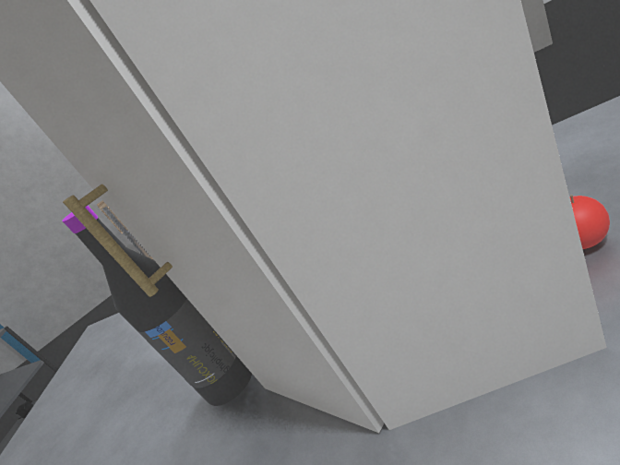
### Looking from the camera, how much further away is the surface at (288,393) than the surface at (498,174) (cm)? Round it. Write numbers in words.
Twenty-three centimetres.

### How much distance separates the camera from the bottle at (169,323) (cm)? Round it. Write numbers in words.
Fifty-four centimetres.

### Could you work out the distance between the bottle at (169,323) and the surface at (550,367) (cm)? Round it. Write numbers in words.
Forty-one centimetres.

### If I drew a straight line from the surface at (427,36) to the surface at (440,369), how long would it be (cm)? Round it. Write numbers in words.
Twenty-nine centimetres.

